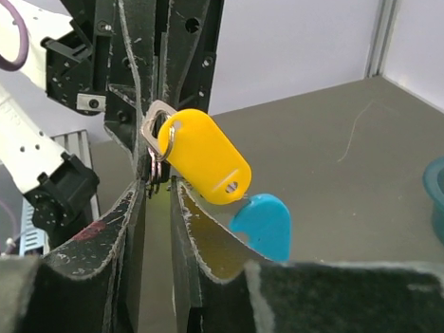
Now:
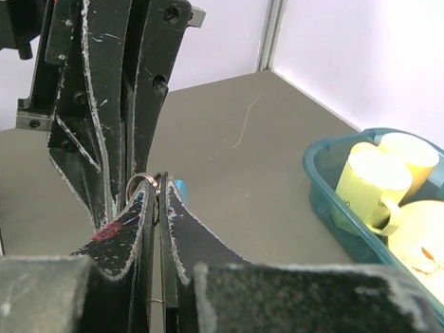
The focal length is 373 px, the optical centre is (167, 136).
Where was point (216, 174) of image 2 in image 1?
[319, 189]
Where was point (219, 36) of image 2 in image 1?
[322, 42]
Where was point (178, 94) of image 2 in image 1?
[277, 104]
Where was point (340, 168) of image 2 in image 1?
out of view
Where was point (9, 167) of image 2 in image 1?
[112, 176]
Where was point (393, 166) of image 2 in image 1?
out of view
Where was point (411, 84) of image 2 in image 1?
out of view
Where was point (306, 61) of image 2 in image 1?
[427, 64]
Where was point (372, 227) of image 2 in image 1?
out of view
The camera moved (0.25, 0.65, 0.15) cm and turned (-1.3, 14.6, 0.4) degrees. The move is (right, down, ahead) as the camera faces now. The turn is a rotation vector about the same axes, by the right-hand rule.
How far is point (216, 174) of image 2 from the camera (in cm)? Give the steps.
Same point in image 1: (319, 189)
Lens distortion: small
Corrected for the turn = (319, 189) rotated by (1.3, -14.6, -0.4) degrees = (217, 176)
Shift in y = 176 - 174 = 2 px, too small to triangulate
Estimated depth ~ 65.6 cm
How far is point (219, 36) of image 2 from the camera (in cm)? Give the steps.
Same point in image 1: (322, 42)
Lens distortion: small
Corrected for the turn = (322, 42) rotated by (1.3, -14.6, -0.4) degrees = (219, 39)
Shift in y = 39 - 36 = 3 px, too small to triangulate
Estimated depth ~ 91.1 cm
